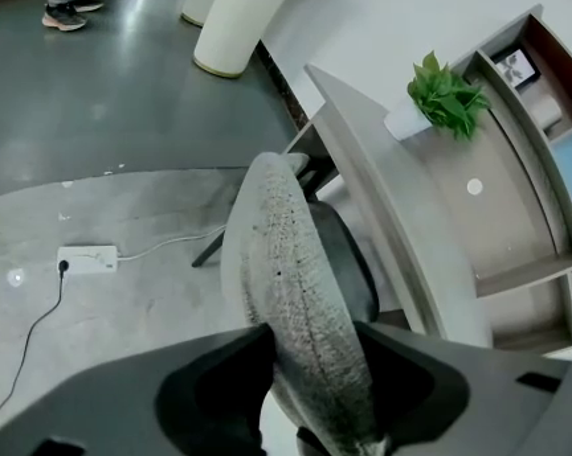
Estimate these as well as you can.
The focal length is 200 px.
how far away is the point at <393, 341> from the camera in this shot
Use millimetres. Format: JSON Answer: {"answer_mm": 62}
How far from the camera would you say the point at <423, 284> is? Use millimetres. Format: JSON Answer: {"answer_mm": 251}
Depth-wise, which is further back, the potted plant at <448, 99> or the point at <193, 270>? Format: JSON Answer: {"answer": "point at <193, 270>"}
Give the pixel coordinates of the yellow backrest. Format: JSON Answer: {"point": null}
